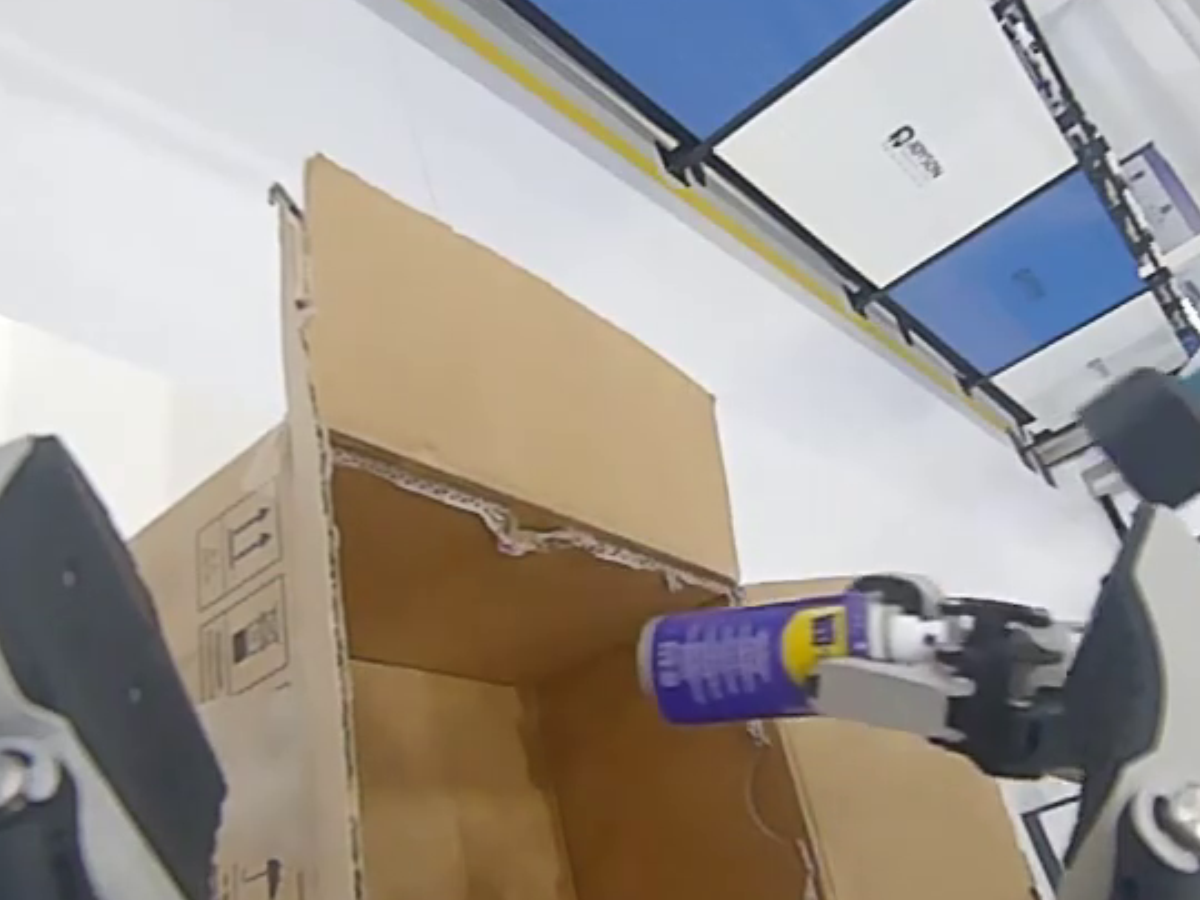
Quick one: is the can located at x=710, y=663 under 7 cm wide?
[a] Yes
[b] No
[a]
distance camera the can located at x=710, y=663
[a] 11.9 cm
[b] 41.4 cm
[c] 22.2 cm
[b]
